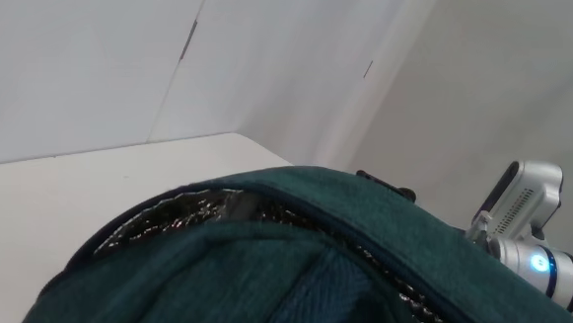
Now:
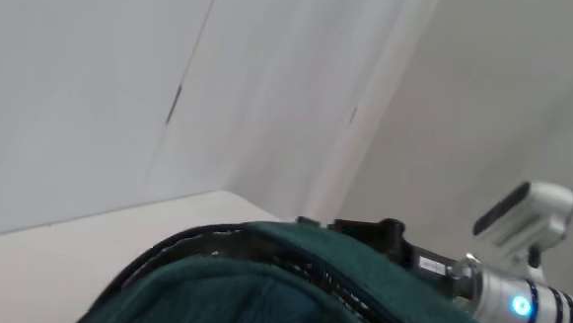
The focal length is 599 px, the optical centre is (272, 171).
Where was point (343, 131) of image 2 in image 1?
[359, 79]
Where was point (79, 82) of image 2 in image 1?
[91, 11]
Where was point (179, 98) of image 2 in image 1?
[192, 34]
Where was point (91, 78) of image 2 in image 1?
[103, 7]
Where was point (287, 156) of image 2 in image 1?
[301, 102]
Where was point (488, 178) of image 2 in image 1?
[504, 131]
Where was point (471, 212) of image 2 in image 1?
[485, 166]
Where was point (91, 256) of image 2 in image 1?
[102, 190]
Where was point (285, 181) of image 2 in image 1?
[298, 127]
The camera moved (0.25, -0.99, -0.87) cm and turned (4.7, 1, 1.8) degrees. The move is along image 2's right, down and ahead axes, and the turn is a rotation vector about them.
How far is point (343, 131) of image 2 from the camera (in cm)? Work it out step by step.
In image 1: (359, 79)
Lens distortion: small
Corrected for the turn = (359, 79) rotated by (-4.7, -1, -1.8) degrees = (345, 126)
Parallax in y = 126 − 131 = -5 px, too small to triangulate
Depth ≈ 132.9 cm
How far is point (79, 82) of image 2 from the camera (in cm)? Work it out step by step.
In image 1: (91, 11)
Lens distortion: small
Corrected for the turn = (91, 11) rotated by (-4.7, -1, -1.8) degrees = (79, 68)
Parallax in y = 68 − 82 = -14 px
Pixels from centre = 68 − 171 = -103 px
Depth = (focal length × move down − pixels from centre × move ahead) ÷ parallax = (599 × (-0.99) − (-103) × (-0.87)) ÷ (-14) = (-593.01 − 89.61) ÷ (-14) = -682.62 ÷ (-14) = 48.8 cm
